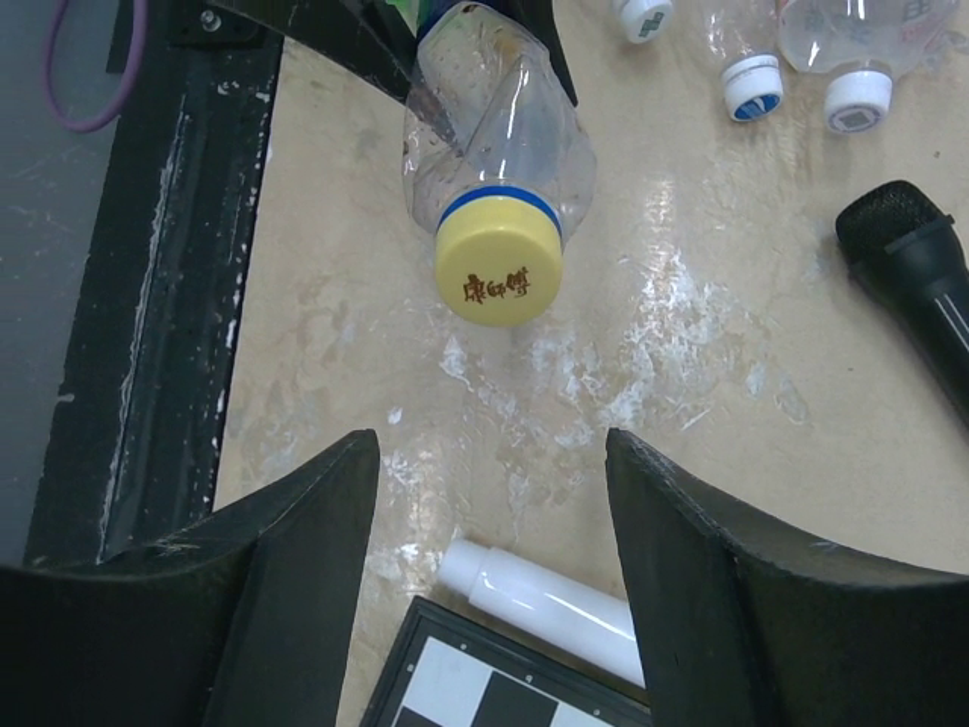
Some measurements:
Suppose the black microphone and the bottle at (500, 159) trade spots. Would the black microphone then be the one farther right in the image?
No.

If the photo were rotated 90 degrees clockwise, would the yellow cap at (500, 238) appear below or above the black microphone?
Above.

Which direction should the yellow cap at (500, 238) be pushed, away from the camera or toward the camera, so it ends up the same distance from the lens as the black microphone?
Away from the camera.

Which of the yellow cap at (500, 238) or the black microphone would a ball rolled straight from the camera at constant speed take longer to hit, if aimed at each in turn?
The black microphone.

